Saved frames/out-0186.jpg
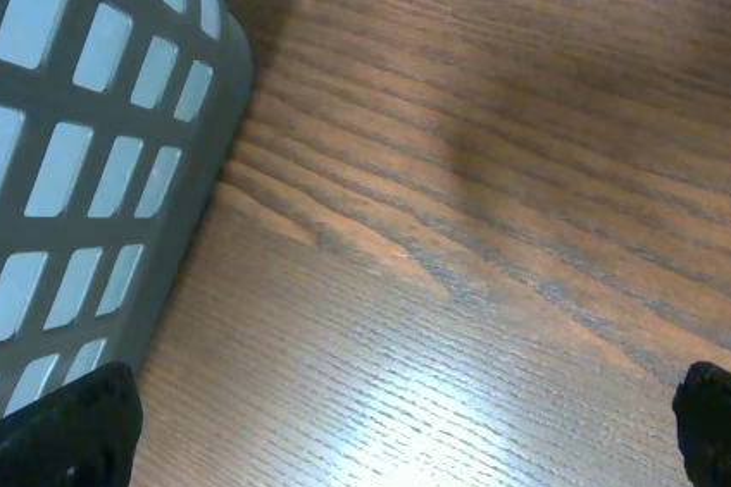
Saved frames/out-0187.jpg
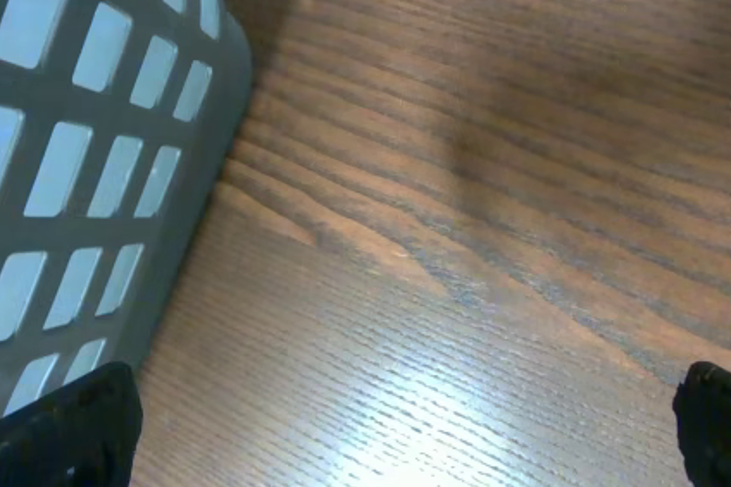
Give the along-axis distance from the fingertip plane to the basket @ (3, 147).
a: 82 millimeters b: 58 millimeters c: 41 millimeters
c: 41 millimeters
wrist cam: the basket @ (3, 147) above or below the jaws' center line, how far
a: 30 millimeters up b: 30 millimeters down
a: 30 millimeters up
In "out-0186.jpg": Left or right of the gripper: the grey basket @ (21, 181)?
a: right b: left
b: left
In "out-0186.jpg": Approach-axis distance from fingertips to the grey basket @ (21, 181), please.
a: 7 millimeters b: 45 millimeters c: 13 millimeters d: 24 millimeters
b: 45 millimeters
